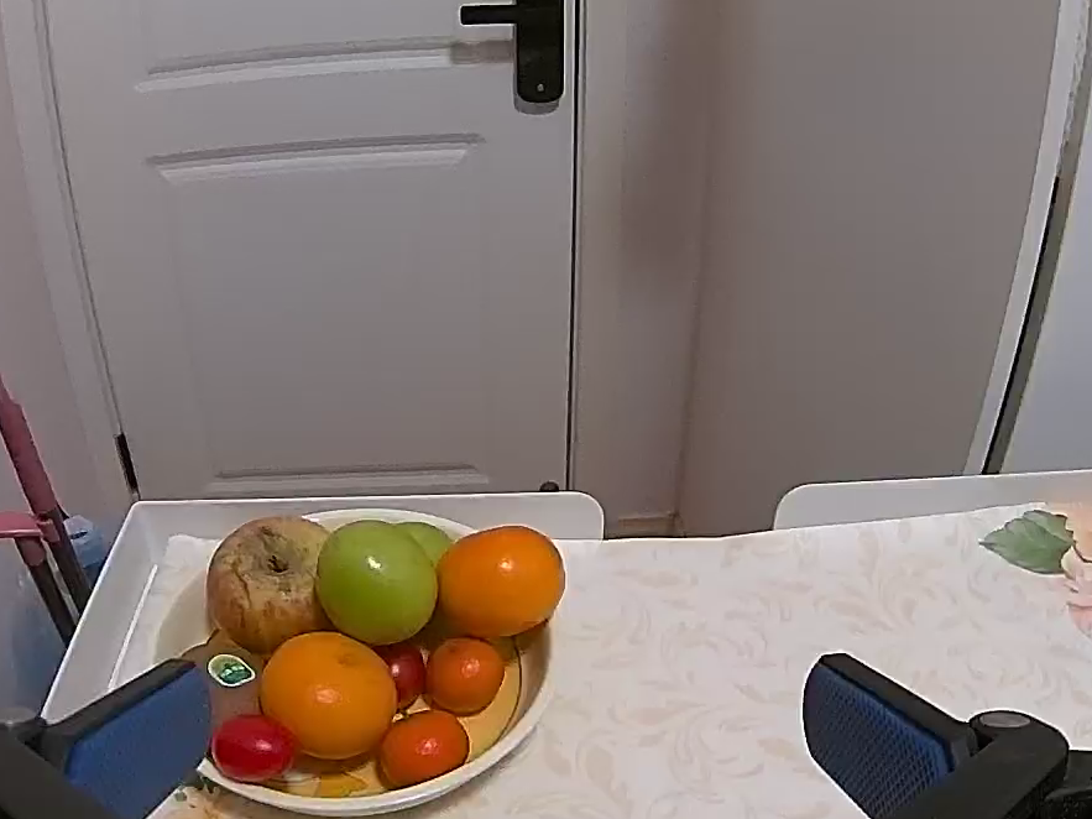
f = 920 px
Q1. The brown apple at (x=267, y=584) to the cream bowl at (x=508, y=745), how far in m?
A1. 0.132

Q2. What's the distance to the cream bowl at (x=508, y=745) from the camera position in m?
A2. 0.368

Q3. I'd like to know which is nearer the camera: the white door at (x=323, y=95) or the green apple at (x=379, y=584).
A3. green apple

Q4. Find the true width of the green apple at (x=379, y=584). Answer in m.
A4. 0.054

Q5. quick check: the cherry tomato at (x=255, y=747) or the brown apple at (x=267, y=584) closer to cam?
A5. cherry tomato

